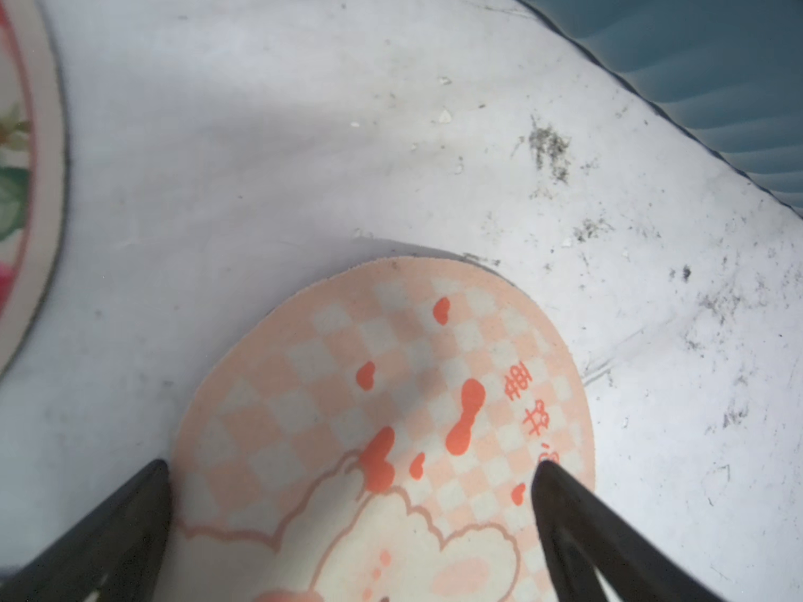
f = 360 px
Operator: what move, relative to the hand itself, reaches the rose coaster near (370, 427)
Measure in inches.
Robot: It's 0.1 inches right, 0.3 inches up and 0.4 inches forward.
